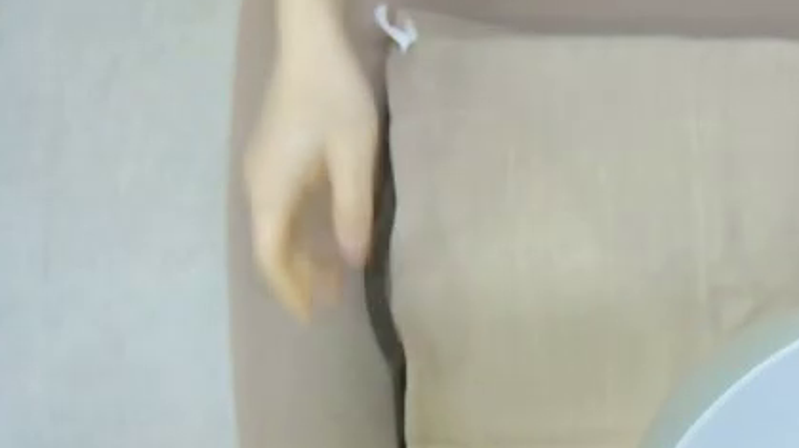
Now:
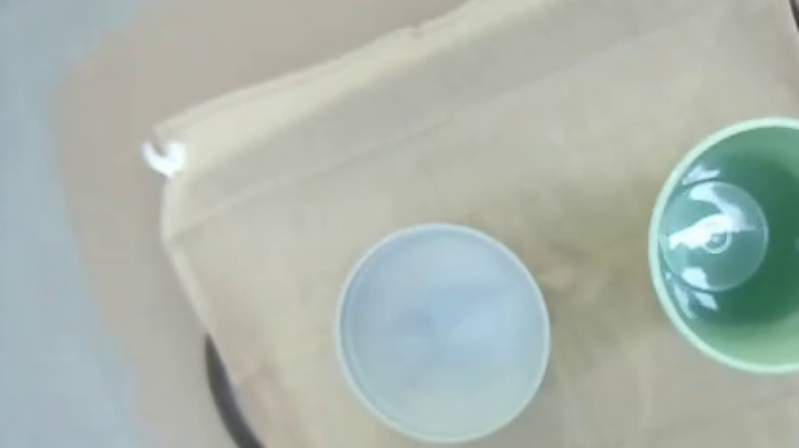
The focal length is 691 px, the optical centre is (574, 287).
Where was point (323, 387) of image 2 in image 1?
[472, 308]
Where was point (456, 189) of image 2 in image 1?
[652, 181]
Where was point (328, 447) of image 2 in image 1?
[454, 364]
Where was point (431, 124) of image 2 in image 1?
[649, 124]
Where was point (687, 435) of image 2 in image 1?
hidden
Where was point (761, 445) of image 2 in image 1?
out of view
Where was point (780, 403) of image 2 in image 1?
out of view
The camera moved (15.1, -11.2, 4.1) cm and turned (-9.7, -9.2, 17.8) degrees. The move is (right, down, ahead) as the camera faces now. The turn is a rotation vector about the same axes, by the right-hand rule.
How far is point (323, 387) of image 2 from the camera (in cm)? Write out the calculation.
In image 1: (472, 308)
Lens distortion: too large to triangulate
Estimated depth ≈ 39.5 cm
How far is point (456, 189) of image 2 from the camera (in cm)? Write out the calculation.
In image 1: (652, 181)
Lens distortion: small
With the camera's turn undone = (652, 181) rotated by (9.7, 9.2, -17.8) degrees = (714, 15)
Parallax in x = 714 − 456 = 258 px
Pixels from centre = 714 − 574 = 140 px
Depth = (focal length × move right − pixels from centre × move ahead) ÷ parallax = (691 × 15.1 − 140 × 4.1) ÷ 258 = (10434.1 − 574) ÷ 258 = 9860.1 ÷ 258 = 38.2 cm
